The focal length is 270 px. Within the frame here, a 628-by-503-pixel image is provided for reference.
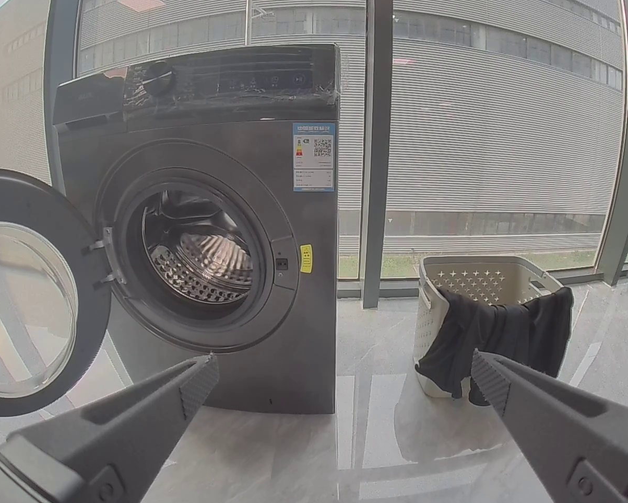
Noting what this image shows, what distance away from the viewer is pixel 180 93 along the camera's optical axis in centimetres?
36.9

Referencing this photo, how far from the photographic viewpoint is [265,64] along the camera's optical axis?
35.3cm

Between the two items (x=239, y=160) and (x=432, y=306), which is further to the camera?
(x=432, y=306)

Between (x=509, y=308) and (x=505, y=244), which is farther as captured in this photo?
(x=505, y=244)

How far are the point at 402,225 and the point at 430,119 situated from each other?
1.504 feet

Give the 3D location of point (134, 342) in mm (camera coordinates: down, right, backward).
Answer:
(236, -450, -611)

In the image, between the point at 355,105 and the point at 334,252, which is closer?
the point at 334,252

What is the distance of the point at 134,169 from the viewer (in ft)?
1.429

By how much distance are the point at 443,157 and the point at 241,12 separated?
101.6 centimetres

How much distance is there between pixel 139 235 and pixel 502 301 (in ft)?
3.465

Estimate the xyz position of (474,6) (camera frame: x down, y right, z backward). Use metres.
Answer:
(-0.976, 0.635, -0.710)

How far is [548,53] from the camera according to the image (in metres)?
0.745

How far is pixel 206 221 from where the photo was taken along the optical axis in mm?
533

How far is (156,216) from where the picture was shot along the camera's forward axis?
533 millimetres

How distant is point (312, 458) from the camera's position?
1.865 feet

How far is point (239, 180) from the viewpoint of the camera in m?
0.432

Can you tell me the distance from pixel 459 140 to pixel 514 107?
31.2 centimetres

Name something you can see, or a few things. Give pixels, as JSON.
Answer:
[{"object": "grey washing machine", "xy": [225, 219]}]
